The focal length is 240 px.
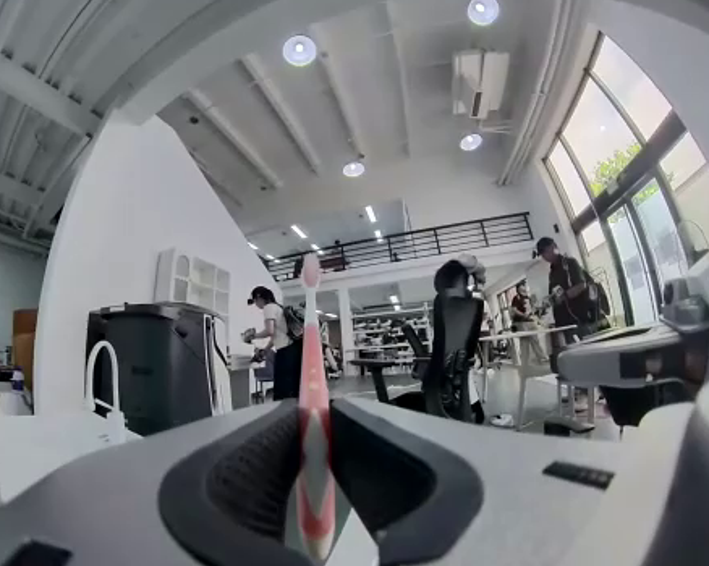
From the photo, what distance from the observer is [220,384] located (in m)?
1.249

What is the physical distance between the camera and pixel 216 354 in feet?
4.134

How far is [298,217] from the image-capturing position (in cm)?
709.5

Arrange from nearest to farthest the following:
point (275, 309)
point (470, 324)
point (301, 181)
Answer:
1. point (470, 324)
2. point (275, 309)
3. point (301, 181)

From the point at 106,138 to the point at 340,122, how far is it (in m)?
5.830

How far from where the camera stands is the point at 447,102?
5.043m

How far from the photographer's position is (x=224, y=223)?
3242 mm

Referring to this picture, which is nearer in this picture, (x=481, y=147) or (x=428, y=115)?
(x=428, y=115)

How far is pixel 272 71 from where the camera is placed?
394.4cm

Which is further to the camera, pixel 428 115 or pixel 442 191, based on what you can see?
pixel 442 191

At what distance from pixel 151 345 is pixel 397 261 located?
6120mm

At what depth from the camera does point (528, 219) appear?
6140mm

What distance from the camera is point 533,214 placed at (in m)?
5.857

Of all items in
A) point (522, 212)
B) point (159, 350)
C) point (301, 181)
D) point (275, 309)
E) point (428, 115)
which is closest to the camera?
point (159, 350)

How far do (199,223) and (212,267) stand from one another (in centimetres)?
65.7

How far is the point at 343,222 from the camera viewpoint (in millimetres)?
7490

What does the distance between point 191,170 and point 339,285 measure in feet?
15.120

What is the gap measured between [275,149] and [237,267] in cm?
441.6

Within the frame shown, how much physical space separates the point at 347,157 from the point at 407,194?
2105 millimetres

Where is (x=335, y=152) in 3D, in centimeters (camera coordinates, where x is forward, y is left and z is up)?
(665.8, 45.8, 382.9)

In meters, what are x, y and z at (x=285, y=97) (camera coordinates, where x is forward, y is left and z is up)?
(4.655, 1.433, 4.293)

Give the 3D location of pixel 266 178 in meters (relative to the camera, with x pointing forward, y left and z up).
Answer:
(6.789, 2.625, 3.236)

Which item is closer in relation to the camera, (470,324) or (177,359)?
(177,359)
